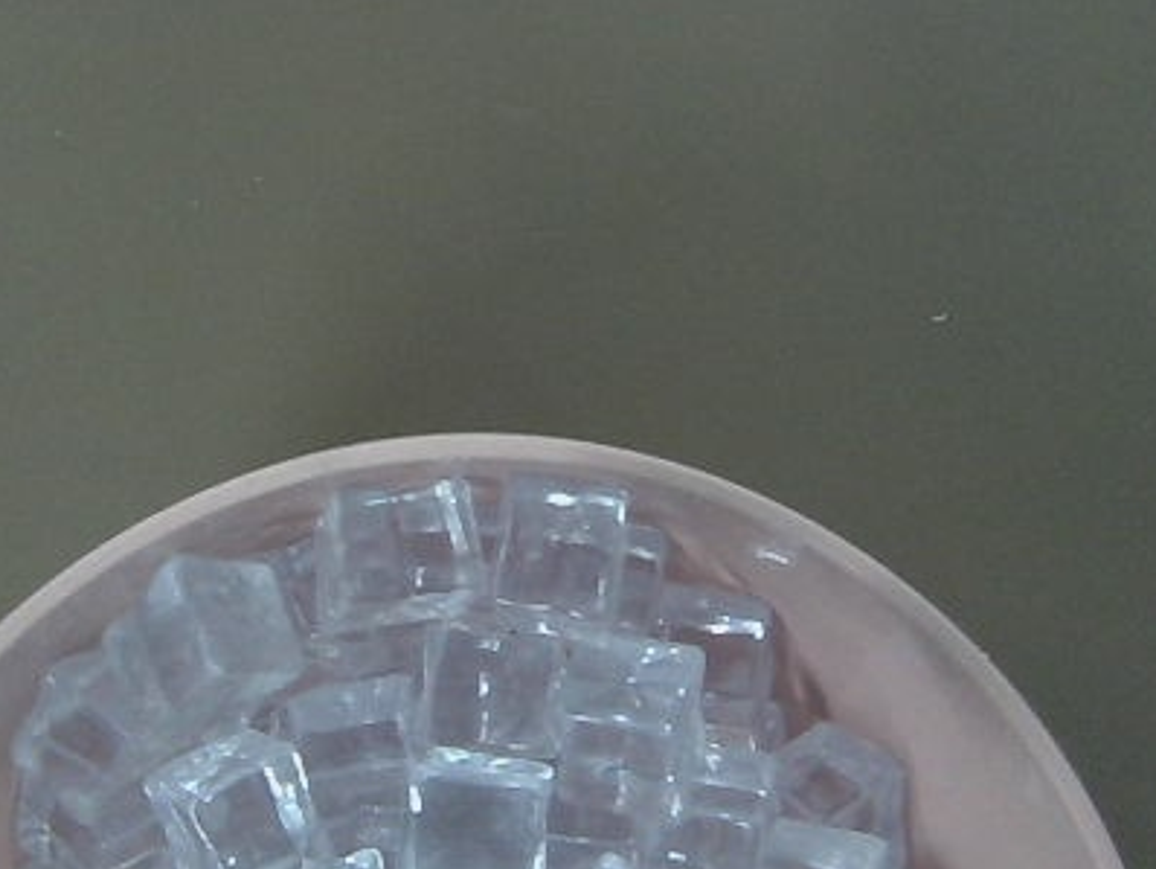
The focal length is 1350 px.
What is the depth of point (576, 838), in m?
0.228
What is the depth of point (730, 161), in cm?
30.0
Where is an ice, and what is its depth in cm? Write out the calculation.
Position in the image: (480, 809)
Edge pixels: (413, 821), (545, 838)
Size in the image = sqrt((545 - 413)^2 + (838 - 821)^2) = 133 px
True size: about 2.3 cm
Depth = focal length * true size / size in the image = 1350 * 2.3 / 133 = 23.3 cm
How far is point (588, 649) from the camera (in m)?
0.226
